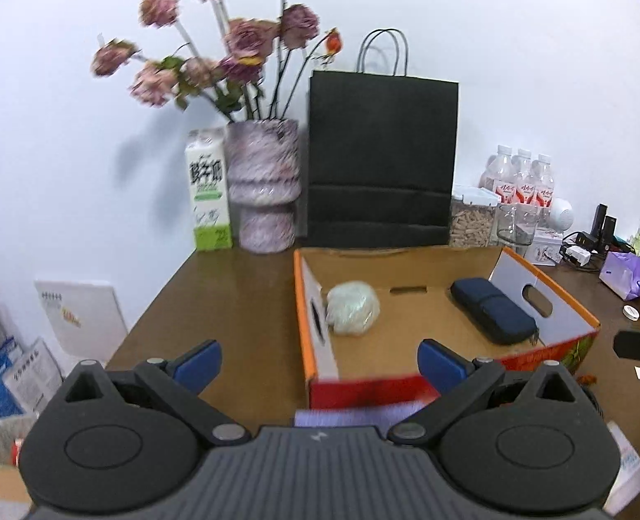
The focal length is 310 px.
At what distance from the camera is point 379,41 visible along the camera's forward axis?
49.4 centimetres

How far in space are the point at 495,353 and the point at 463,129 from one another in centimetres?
47.3

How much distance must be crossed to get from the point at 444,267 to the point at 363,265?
0.421 ft

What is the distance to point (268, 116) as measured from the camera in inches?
18.41

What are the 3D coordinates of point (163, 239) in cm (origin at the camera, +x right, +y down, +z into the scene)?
(-38.2, -5.1, 68.4)

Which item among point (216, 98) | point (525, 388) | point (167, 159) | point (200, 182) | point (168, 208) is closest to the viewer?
point (525, 388)

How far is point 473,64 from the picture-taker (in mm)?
498

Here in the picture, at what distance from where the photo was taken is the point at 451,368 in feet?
0.346

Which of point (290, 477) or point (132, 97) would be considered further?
point (132, 97)

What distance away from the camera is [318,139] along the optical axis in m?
0.483

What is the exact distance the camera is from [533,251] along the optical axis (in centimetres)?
53.0

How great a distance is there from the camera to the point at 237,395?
27.1cm

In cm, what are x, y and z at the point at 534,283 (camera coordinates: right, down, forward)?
(30.3, 3.1, 36.0)

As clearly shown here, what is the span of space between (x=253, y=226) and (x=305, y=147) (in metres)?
0.178

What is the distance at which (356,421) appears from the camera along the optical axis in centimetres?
19.8

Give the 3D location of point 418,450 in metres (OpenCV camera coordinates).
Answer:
(0.020, 0.039, 0.052)

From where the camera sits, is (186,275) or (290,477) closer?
(290,477)

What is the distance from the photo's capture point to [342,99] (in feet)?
1.505

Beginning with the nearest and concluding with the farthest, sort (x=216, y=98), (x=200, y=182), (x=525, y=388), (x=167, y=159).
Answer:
(x=525, y=388)
(x=216, y=98)
(x=200, y=182)
(x=167, y=159)

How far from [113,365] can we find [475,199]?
619 millimetres

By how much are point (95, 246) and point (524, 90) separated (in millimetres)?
1158

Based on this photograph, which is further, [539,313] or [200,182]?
[200,182]

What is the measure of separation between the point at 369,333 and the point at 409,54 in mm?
536
